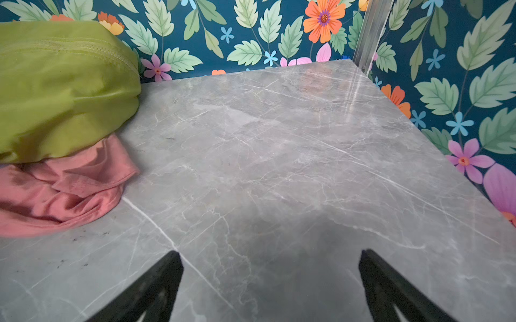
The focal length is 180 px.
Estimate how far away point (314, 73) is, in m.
0.372
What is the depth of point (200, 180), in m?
0.220
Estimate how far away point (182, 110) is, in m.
0.314
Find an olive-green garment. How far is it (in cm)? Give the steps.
Position in the image: (70, 88)
Edges: (70, 21), (70, 153)
Span in pixels = 153 - 21 = 132 px
True span ≈ 17.8 cm
Depth = focal length · true span / span in pixels = 180 · 17.8 / 132 = 24.3 cm
